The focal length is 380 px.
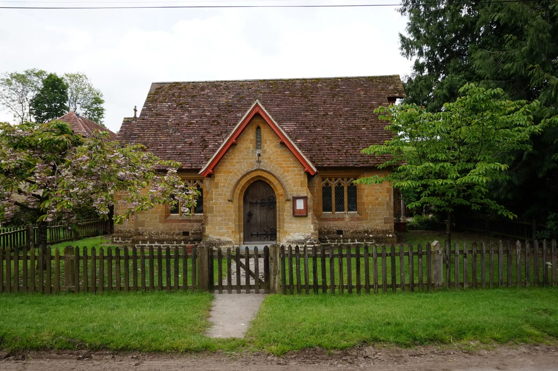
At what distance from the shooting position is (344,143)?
56.4 feet

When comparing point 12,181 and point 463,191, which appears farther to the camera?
point 463,191

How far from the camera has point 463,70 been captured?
812 inches

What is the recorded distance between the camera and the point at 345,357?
5.54 meters

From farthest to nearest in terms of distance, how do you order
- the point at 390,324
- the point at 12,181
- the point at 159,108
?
the point at 159,108, the point at 12,181, the point at 390,324

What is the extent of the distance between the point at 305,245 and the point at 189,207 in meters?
5.77

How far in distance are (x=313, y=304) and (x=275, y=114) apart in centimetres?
1267

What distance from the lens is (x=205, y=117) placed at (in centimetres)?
1880

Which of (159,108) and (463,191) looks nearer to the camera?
(463,191)

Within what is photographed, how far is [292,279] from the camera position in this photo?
8.34 meters

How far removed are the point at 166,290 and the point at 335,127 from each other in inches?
472

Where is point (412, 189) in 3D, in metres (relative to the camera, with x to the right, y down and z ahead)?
(9.20, 0.29, 26.00)

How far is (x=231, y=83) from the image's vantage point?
20812mm

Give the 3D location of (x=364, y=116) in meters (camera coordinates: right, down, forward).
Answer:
(4.16, -3.34, 18.38)

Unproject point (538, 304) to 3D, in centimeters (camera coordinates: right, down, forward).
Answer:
(501, 231, 730)

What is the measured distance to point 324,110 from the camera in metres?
18.9

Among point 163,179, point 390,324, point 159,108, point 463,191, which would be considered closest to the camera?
point 390,324

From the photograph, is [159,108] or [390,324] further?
[159,108]

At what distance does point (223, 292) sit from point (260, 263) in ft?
14.7

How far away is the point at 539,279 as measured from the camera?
9.16m

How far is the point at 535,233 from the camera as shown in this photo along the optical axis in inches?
611

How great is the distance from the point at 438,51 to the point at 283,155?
46.2 ft

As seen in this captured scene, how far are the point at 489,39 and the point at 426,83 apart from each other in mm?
4979
